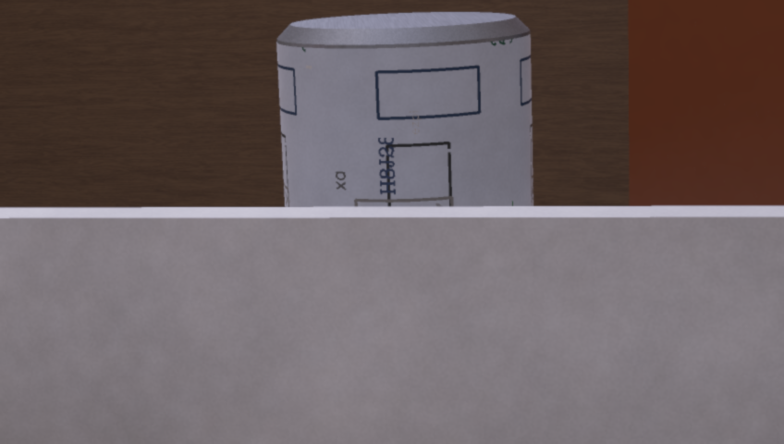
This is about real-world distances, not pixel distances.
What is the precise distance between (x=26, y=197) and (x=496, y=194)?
3313mm

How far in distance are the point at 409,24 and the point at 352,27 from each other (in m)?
0.02

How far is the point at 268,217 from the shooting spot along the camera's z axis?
1.092ft

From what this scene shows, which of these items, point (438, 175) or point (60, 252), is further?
point (438, 175)

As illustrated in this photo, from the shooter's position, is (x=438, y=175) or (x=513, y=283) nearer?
(x=513, y=283)

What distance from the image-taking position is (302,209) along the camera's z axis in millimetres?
341

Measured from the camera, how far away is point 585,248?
0.32 meters

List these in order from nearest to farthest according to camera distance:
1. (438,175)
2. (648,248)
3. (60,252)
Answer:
(648,248) < (60,252) < (438,175)

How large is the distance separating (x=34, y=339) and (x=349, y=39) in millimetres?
120

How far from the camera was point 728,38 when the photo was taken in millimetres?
1475

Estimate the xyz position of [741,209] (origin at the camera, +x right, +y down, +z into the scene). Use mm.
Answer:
(75, -3, 323)

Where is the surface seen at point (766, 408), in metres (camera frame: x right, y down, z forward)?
(0.081, 0.040, 0.322)

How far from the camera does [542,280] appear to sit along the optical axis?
32.5 centimetres

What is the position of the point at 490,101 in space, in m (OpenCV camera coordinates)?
(0.027, -0.033, 0.414)

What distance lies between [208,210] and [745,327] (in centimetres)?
12.3

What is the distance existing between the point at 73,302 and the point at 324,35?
0.365 ft

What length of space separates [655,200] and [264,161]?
1.82 metres

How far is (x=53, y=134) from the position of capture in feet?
11.66

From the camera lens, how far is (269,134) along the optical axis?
11.199 feet

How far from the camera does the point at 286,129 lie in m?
0.43

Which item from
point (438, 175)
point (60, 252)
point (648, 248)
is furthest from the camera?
point (438, 175)

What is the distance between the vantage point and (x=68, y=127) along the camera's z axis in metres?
3.54
